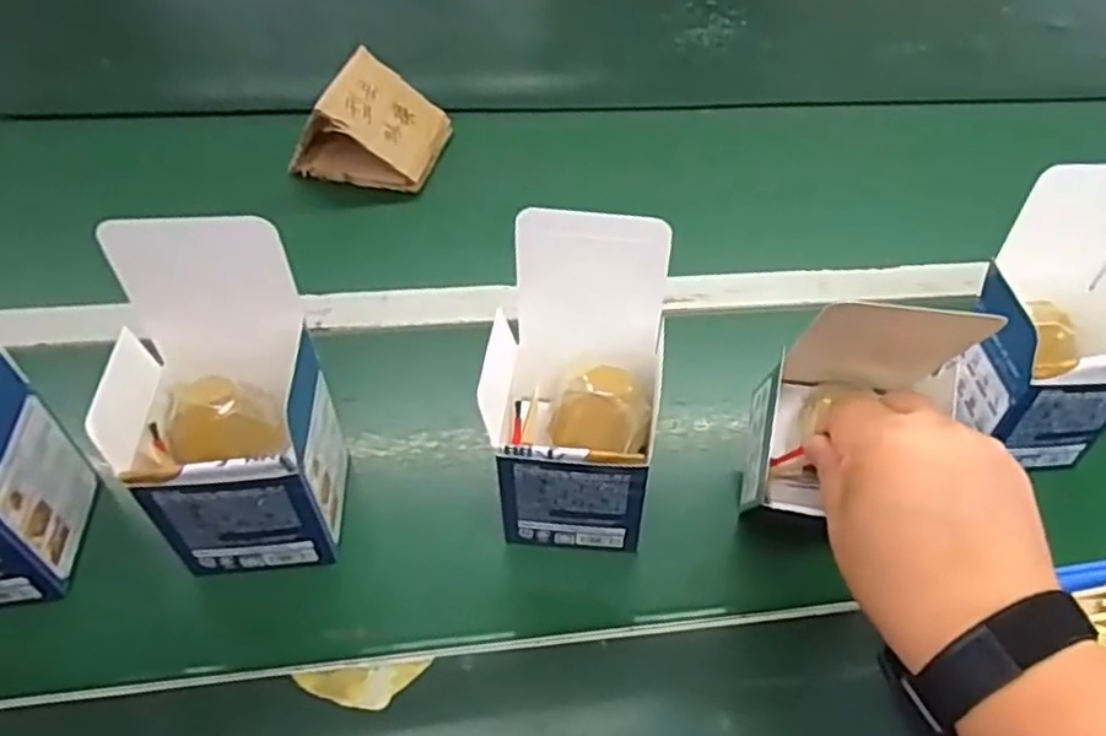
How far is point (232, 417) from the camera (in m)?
0.363
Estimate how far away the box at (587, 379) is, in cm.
43.6
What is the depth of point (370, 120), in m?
0.655
